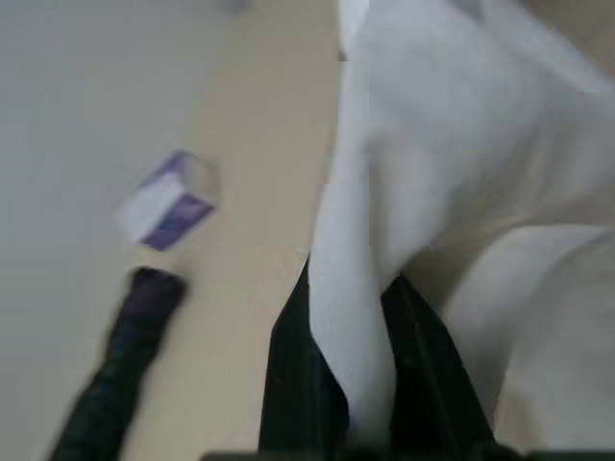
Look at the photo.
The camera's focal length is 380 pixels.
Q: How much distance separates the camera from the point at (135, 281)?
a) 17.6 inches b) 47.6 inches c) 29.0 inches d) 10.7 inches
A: a
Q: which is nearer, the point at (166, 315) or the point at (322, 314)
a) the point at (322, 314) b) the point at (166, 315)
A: a
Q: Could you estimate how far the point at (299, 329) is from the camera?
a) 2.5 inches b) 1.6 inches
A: a
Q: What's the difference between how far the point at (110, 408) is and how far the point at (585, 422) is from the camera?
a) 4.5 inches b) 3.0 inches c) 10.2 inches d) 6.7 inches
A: c
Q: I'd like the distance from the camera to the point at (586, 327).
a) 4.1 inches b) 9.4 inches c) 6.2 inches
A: c
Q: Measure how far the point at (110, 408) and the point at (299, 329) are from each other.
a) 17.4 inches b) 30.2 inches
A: a
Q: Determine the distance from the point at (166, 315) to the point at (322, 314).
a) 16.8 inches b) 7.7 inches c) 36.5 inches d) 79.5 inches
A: a
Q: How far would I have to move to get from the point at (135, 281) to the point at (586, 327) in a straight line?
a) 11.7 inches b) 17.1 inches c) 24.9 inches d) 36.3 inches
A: b
